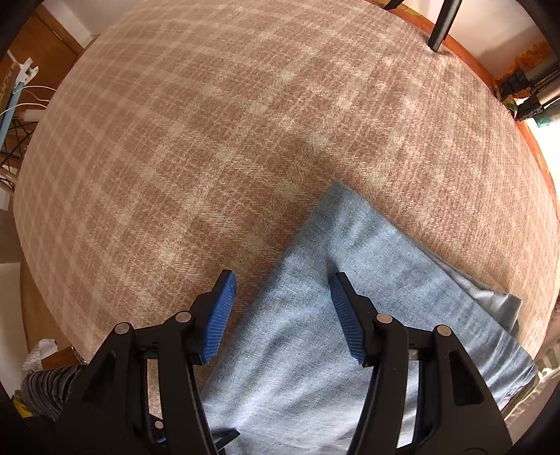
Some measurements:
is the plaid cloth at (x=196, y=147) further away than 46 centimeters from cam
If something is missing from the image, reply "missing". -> No
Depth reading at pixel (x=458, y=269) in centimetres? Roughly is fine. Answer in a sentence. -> Pixel (x=458, y=269) is at a depth of 17 centimeters.
